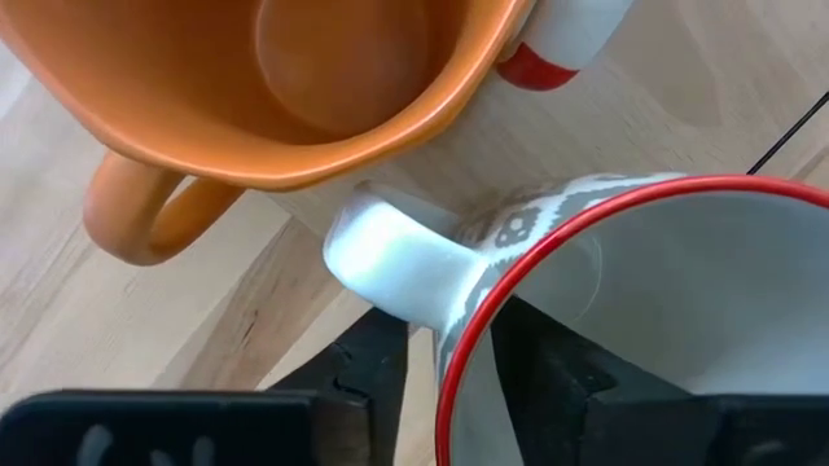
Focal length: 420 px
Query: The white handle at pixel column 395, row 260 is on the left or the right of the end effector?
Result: Left
